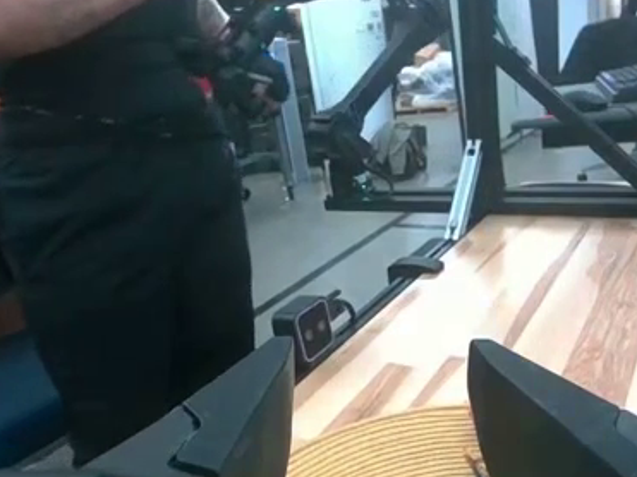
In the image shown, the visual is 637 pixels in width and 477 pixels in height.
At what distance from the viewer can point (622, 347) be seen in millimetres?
426

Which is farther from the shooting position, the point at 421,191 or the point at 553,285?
the point at 421,191

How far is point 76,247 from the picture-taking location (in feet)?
2.088

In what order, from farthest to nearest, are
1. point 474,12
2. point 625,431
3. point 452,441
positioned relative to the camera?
point 474,12, point 452,441, point 625,431

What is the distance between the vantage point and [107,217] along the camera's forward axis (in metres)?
0.641

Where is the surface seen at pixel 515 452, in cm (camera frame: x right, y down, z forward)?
(3.0, 3.2, 8.3)

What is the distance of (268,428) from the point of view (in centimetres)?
8.0

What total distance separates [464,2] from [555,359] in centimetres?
49.3

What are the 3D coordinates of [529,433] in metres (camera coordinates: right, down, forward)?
(0.030, 0.028, 0.078)

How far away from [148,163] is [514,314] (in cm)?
43.9

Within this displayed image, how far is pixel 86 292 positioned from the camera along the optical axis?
64.4 cm

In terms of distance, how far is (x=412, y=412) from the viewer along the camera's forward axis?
384 millimetres

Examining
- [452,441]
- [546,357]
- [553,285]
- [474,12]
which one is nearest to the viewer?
[452,441]

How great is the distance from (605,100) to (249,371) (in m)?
1.289

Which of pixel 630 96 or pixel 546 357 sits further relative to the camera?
pixel 630 96

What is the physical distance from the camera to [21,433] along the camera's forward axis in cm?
106.4

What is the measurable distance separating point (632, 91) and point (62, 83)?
1.079m

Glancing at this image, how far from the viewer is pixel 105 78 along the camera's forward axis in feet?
2.096

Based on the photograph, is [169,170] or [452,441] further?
[169,170]

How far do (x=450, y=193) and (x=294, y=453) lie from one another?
578mm

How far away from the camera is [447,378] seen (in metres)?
0.424

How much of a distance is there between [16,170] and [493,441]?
65.3 cm

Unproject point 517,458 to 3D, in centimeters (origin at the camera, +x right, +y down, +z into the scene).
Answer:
(3.0, 3.3, 8.2)
